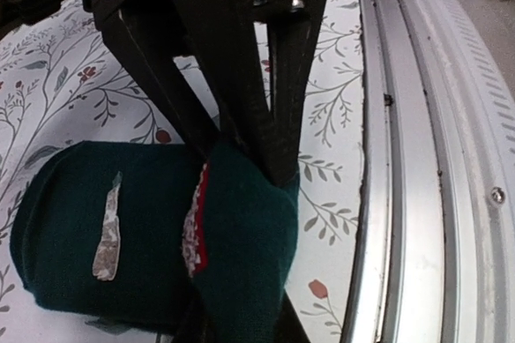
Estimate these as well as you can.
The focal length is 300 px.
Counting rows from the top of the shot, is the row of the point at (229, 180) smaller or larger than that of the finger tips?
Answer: The row number is smaller for the point at (229, 180).
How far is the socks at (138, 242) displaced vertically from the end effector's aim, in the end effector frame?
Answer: Measured in the wrist cam image, the socks at (138, 242)'s vertical distance from the end effector's aim line is 0.004 m up.
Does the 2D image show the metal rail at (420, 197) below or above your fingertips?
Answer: In the 2D image, the metal rail at (420, 197) is above the fingertips.
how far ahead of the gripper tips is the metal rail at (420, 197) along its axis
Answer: The forward offset of the metal rail at (420, 197) from the gripper's fingertips along the gripper's axis is 0.039 m.
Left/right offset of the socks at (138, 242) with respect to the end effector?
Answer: Centering the tool tip on the socks at (138, 242) calls for a sideways translation of 0.041 m left.
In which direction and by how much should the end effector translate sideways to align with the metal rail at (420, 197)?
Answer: In the left-right direction, the metal rail at (420, 197) is displaced from the claw by 0.086 m right.
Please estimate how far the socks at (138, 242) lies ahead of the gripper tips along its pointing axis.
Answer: Along where the gripper points, the separation between its tips and the socks at (138, 242) is 0.019 m.
